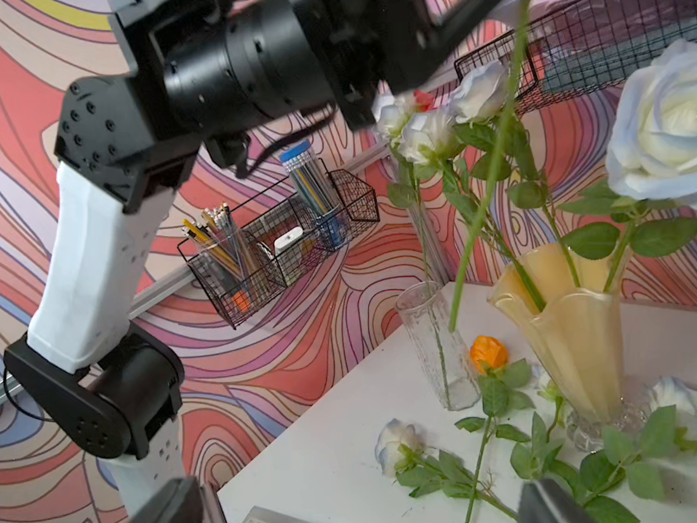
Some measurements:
Prompt: Compute the depth of the spot at pixel (329, 227) in camera coordinates. Measure in millimetres. Just the number.
Response: 820

Prompt: Tell me the distance between the spot at pixel (420, 489) and the spot at pixel (329, 227). Measure in millimetres. Just the number.
Response: 465

Prompt: From this vantage point, how far off is the spot at pixel (420, 489) in millimetres? Just the number.
Response: 567

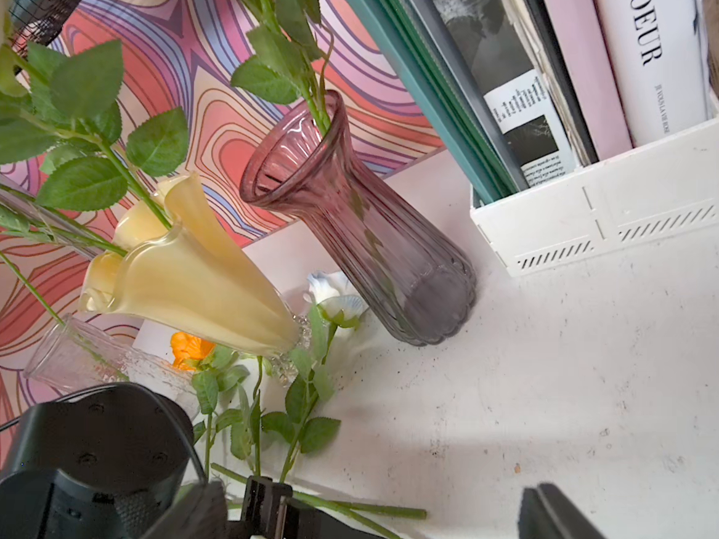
Prompt: Compute the depth of the spot at pixel (376, 204) in camera coordinates. Measure in millimetres. Just the number.
Response: 317

Prompt: Tell me the distance between the spot at pixel (228, 121) and the spot at pixel (258, 198). Measure in millimetres. Just the number.
Response: 420

Prompt: From this vantage point, how far off is the spot at pixel (511, 281) in millimetres? Just the number.
Response: 380

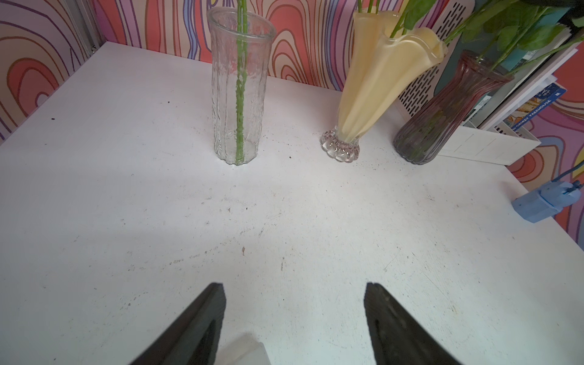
Prompt: Compute the depth of the spot at pixel (406, 298) in camera coordinates. Measure in millimetres. Just the number.
Response: 293

Prompt: Tell me the distance between the spot at pixel (215, 30) and the spot at pixel (312, 320). Measure in millimetres. Just the number.
Response: 328

Prompt: From this vantage point, how far off is the spot at pixel (182, 119) in millimetres? Just the number.
Response: 387

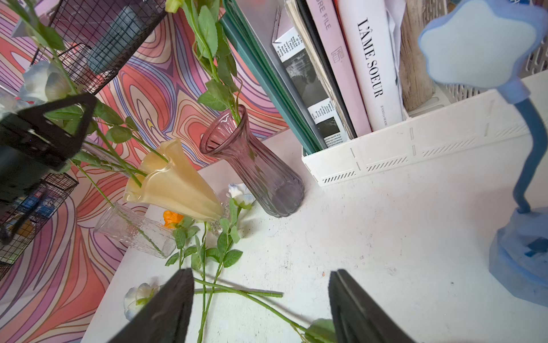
Prompt: Compute the depth of the spot at pixel (392, 131) in camera coordinates. Measure in millimetres. Just the number.
Response: 282

Prompt: Tell me the distance between the spot at pixel (228, 301) and the spot at pixel (310, 111). Measure in millimetres. Just the number.
Response: 368

Prompt: From this vantage point, how far off is the spot at pixel (430, 58) in millimetres? Just the number.
Response: 120

